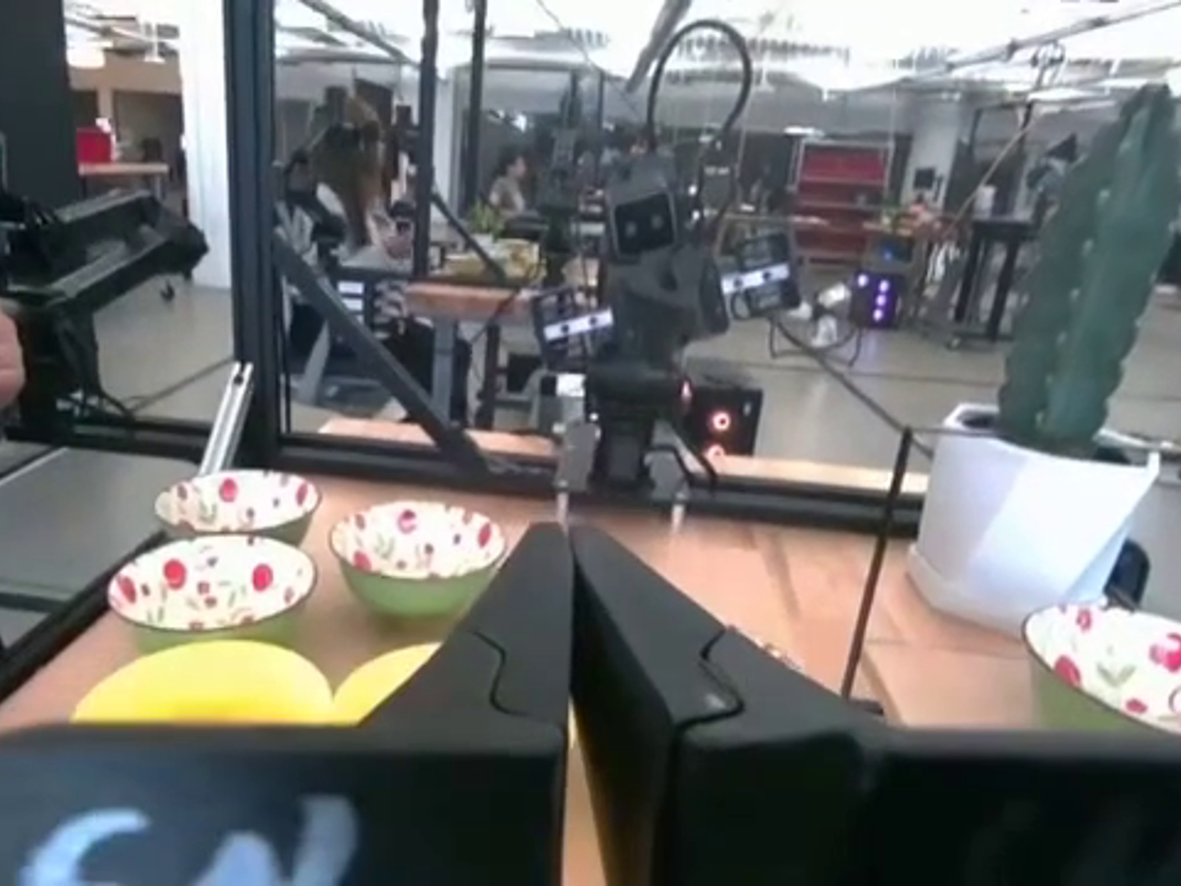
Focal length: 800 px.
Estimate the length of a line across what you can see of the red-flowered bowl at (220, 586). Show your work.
Real size ≈ 12.8 cm
Edges: (109, 598), (313, 586)
Size in pixels = √((313 - 109)² + (598 - 586)²) = 204 px
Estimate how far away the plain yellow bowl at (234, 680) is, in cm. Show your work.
Real size ≈ 11.7 cm
Edges: (104, 681), (326, 681)
Size in pixels = 326 - 104 = 222 px
Depth = focal length × real size / size in pixels = 800 × 11.7 / 222 = 42.2 cm
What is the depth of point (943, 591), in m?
0.637
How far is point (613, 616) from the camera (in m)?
0.077
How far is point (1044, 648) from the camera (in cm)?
42.0
